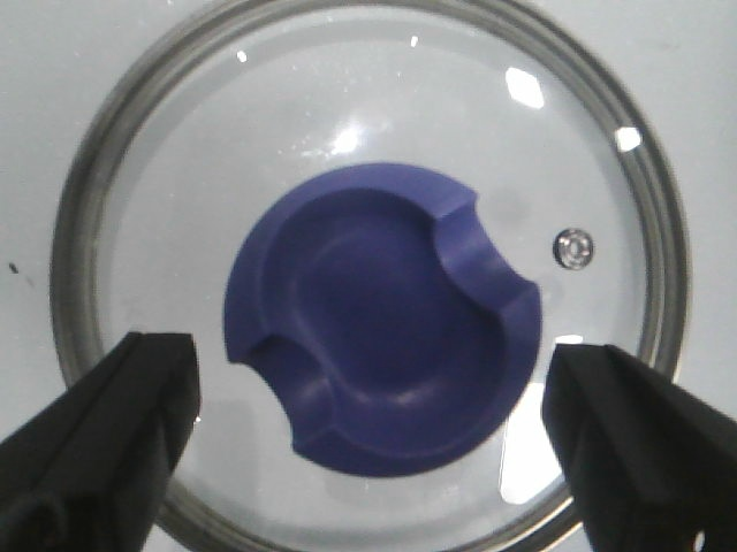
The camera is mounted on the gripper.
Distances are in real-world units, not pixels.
Going straight from the spot at (298, 220) to the spot at (613, 181) covers 103 mm.
In camera coordinates, the spot at (298, 220) has a depth of 109 mm.
In the depth comparison of the spot at (613, 181) and the spot at (446, 277), the closer one is the spot at (446, 277).
Taking depth into account, the spot at (159, 108) and the spot at (631, 292) are 148 mm apart.
